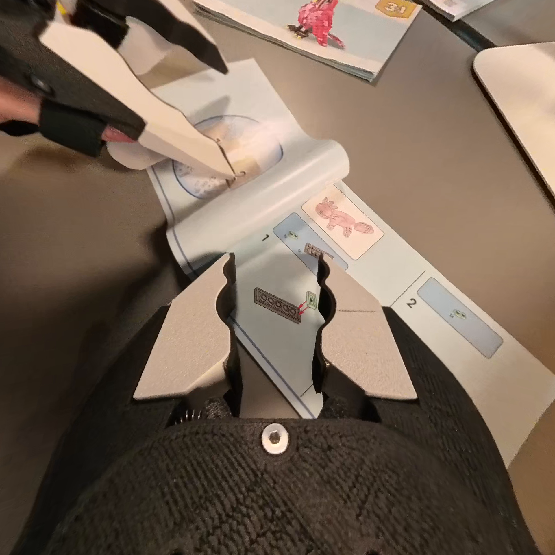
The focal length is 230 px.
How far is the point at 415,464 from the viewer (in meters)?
0.05

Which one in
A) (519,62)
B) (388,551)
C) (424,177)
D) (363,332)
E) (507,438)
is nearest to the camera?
(388,551)

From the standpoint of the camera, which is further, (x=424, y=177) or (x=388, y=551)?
(x=424, y=177)

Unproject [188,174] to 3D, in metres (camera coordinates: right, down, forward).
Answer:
(-0.067, -0.077, 0.175)

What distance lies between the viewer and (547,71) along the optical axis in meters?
0.21

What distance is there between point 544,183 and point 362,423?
24.7 cm

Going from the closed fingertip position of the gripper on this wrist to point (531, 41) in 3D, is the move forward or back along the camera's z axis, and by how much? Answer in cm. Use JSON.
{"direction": "forward", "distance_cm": 7.5}

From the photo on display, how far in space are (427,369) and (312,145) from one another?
163 millimetres

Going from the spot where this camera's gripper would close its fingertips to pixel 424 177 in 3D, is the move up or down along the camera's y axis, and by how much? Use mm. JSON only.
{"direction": "up", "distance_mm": 63}

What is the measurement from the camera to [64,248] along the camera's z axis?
0.510 feet

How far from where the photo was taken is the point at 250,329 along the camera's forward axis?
0.464 feet

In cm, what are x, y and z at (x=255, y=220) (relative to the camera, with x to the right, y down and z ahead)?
(-1.4, -3.6, 14.6)

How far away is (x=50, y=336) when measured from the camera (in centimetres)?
13.8

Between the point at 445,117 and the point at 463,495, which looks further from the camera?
the point at 445,117

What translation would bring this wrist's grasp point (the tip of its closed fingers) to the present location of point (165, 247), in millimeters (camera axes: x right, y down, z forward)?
(-75, -6, 4)

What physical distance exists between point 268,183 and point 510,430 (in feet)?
0.64

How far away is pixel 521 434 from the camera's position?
5.00 inches

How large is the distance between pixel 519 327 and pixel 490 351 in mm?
26

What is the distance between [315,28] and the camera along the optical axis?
224mm

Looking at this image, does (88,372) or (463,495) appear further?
(88,372)

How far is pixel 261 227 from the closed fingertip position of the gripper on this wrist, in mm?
25

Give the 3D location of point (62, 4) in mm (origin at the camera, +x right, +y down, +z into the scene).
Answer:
(-117, -148, 126)

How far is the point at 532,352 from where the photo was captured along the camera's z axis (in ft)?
0.46

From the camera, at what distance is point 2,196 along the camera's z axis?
0.546 ft

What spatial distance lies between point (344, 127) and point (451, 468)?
216 mm

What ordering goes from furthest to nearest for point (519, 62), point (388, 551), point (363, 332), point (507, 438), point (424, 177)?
1. point (519, 62)
2. point (424, 177)
3. point (507, 438)
4. point (363, 332)
5. point (388, 551)

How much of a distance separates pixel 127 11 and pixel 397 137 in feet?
0.65
